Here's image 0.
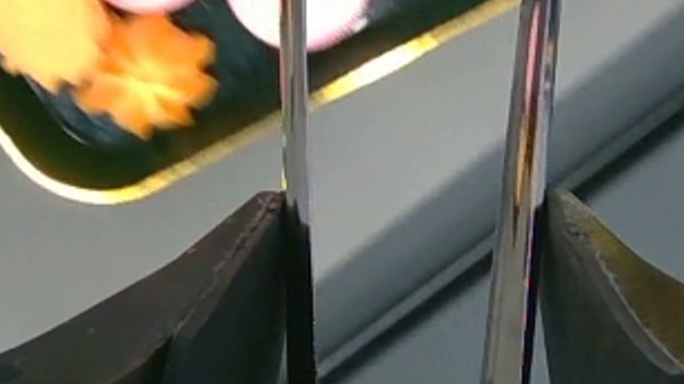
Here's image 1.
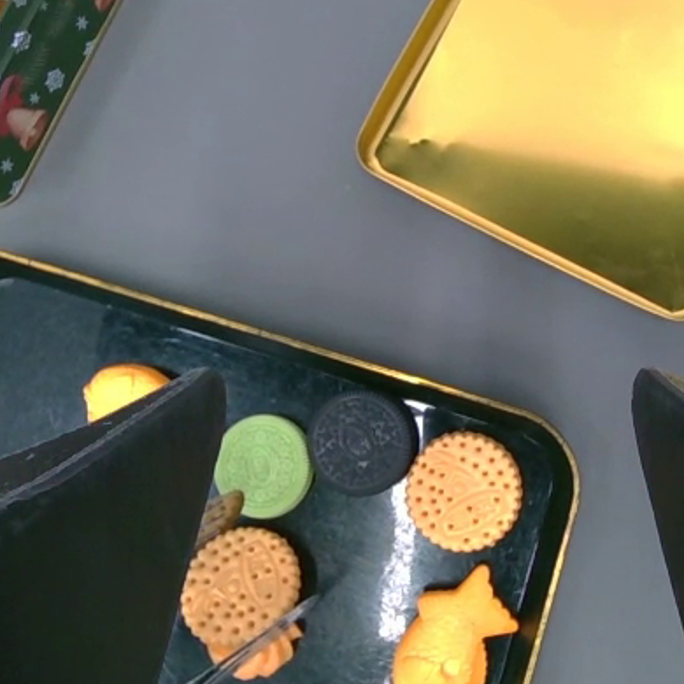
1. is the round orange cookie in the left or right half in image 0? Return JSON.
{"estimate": "left"}
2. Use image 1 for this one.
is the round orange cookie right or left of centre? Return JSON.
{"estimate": "right"}
